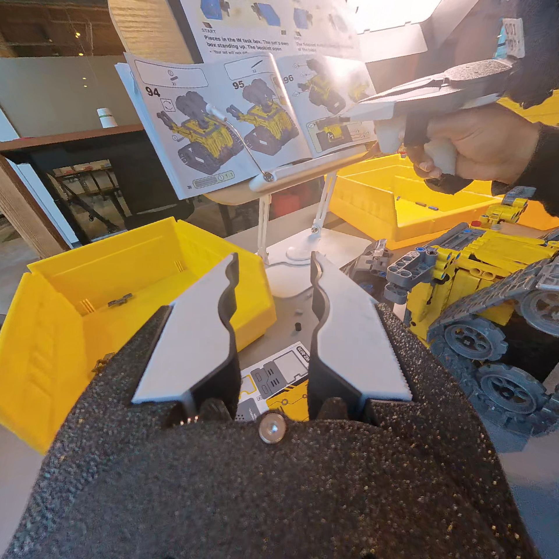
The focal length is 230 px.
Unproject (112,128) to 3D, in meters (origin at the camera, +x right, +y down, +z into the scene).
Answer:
(-0.875, -0.791, 1.229)

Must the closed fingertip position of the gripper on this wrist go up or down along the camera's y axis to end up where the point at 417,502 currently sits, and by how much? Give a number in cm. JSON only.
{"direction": "down", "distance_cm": 5.4}

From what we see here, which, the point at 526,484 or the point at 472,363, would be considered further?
the point at 472,363

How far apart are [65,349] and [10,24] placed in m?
5.628

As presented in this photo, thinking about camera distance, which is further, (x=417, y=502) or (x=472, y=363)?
(x=472, y=363)

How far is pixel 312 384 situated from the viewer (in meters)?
0.079

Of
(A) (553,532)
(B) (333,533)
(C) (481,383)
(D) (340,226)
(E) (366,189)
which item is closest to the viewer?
(B) (333,533)

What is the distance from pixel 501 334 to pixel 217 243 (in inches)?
11.29

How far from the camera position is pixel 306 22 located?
32.3 cm

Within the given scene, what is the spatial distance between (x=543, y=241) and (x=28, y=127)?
13.170 feet

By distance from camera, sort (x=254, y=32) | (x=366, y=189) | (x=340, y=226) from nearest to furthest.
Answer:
(x=254, y=32)
(x=366, y=189)
(x=340, y=226)

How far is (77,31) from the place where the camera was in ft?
11.106

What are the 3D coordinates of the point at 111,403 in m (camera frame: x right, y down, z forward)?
(-0.043, 0.032, 0.060)

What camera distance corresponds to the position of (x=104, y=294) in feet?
1.289

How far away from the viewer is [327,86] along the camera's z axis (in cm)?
32.0

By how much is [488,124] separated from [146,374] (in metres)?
0.351

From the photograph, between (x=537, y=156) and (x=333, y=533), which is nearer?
(x=333, y=533)

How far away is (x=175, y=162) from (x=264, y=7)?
0.245m

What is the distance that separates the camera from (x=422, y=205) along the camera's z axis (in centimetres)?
54.5

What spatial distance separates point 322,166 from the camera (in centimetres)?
31.1

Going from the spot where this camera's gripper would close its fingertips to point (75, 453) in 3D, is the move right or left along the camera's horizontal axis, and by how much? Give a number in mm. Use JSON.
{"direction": "left", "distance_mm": 44}

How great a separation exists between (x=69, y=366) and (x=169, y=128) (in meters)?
0.266

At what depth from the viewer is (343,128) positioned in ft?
1.071

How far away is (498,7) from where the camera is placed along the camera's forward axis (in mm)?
466

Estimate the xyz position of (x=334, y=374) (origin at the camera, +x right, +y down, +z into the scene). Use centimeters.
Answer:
(1.6, 2.8, 6.8)

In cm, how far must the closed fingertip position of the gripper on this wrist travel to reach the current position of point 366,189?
33.3

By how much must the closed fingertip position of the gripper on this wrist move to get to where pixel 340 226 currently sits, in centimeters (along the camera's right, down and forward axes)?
(13.8, -10.6, 37.9)
